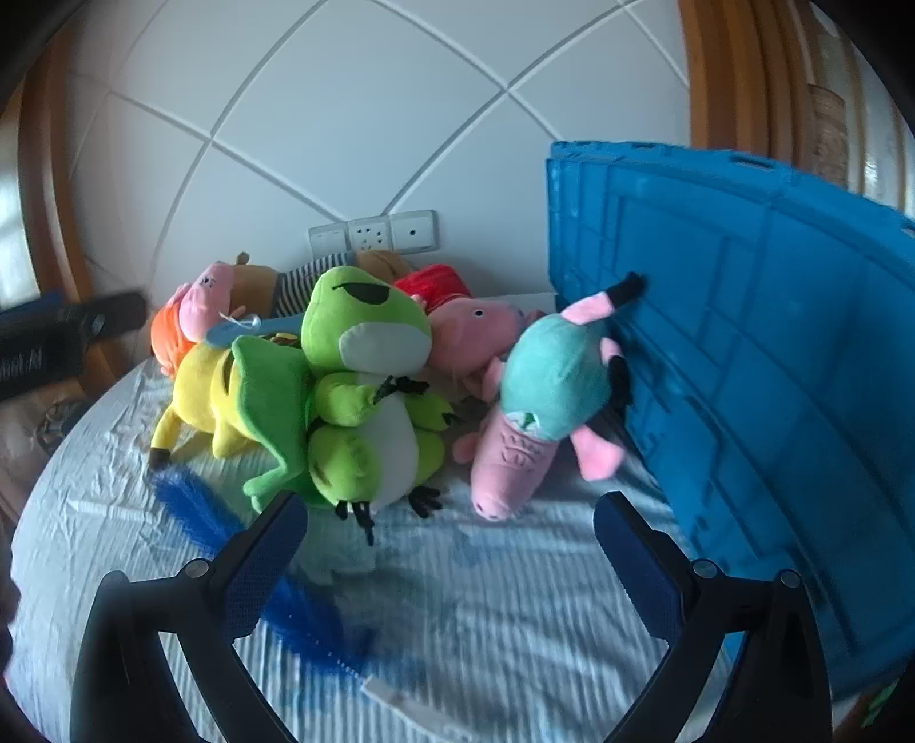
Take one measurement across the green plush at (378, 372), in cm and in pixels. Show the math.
Real size ≈ 18.9 cm
Edges: (374, 277), (384, 506)
Size in the image = sqrt((384 - 374)^2 + (506 - 277)^2) = 229 px
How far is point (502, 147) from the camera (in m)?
0.56
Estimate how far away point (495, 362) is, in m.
0.34
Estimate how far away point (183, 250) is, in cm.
56.3
